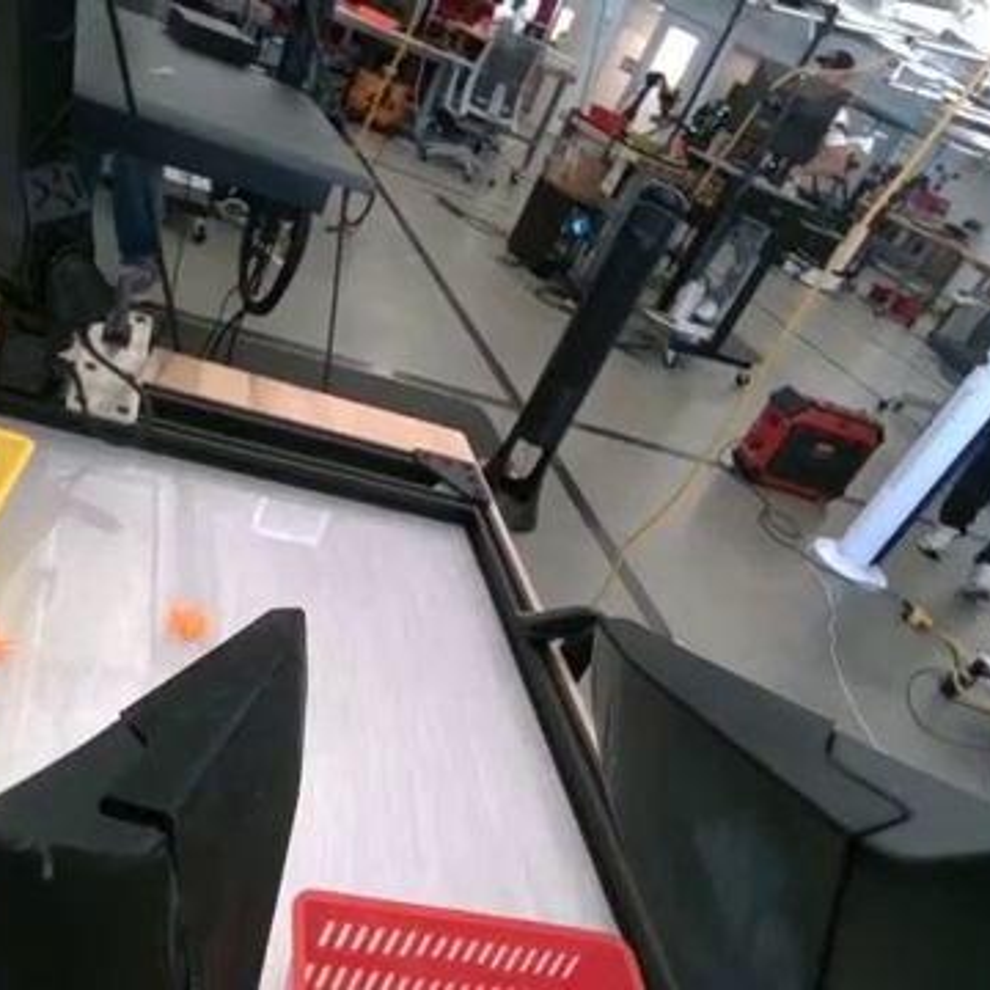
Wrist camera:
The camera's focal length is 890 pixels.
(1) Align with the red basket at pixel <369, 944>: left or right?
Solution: Left
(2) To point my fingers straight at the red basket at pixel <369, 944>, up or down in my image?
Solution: Down
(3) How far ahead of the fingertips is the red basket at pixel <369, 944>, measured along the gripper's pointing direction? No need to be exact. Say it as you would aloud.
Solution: Seventeen centimetres
